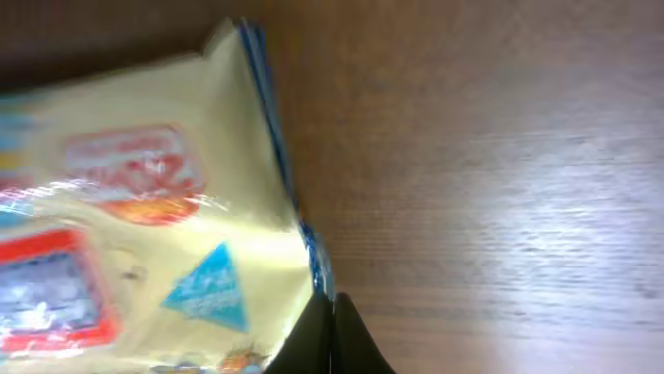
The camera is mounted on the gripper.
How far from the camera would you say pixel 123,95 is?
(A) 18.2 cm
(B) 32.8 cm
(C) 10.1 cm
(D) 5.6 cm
C
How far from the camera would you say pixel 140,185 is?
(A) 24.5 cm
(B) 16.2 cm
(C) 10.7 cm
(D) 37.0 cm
C
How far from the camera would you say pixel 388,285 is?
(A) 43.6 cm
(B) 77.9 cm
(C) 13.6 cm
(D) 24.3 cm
C
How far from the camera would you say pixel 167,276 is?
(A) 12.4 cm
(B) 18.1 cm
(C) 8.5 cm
A
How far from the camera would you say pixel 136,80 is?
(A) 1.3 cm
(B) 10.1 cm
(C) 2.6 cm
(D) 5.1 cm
B
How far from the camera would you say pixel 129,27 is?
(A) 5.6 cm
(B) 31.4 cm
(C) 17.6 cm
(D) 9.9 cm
D
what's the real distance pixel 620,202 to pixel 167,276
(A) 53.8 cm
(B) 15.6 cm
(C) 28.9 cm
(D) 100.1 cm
B
